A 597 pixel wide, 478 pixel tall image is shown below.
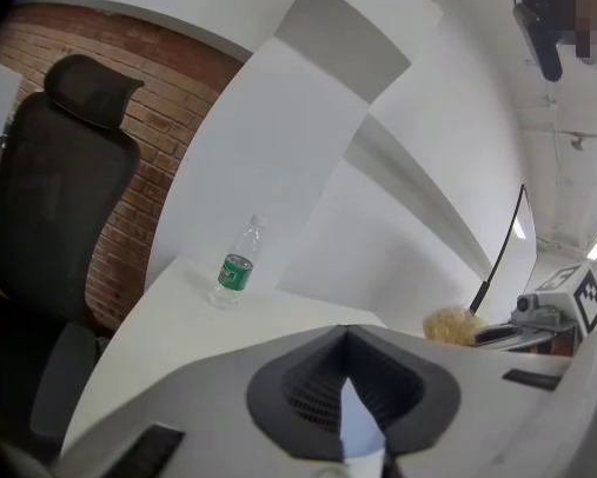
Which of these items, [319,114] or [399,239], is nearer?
[319,114]

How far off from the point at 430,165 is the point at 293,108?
0.660 meters

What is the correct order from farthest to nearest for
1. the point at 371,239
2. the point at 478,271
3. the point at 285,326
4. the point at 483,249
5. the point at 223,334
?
the point at 478,271 → the point at 483,249 → the point at 371,239 → the point at 285,326 → the point at 223,334

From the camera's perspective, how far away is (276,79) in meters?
0.420

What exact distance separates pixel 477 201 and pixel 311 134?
119.8cm

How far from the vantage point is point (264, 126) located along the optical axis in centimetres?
45.7

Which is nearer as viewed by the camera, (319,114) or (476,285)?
(319,114)

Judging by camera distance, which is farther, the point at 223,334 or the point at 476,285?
the point at 476,285

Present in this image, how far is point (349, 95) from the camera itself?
0.474 metres

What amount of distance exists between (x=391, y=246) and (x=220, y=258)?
78.8 centimetres

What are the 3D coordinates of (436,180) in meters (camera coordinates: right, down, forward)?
(0.661, -0.293, 0.678)

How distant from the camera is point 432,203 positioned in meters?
0.846

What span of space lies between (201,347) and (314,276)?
55.7 centimetres

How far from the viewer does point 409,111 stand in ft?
1.846

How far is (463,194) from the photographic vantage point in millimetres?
752

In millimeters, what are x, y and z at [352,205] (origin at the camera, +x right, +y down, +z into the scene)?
(233, -148, 737)

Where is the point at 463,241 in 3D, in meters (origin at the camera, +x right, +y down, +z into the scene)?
(1.309, 0.025, 1.046)

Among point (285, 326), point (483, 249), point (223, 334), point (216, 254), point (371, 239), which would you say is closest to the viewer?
point (223, 334)

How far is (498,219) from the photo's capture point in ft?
3.105

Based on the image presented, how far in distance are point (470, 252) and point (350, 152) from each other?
1.482m

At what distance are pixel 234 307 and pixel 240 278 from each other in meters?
0.110

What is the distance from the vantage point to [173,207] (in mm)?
458

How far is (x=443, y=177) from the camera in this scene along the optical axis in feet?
2.245
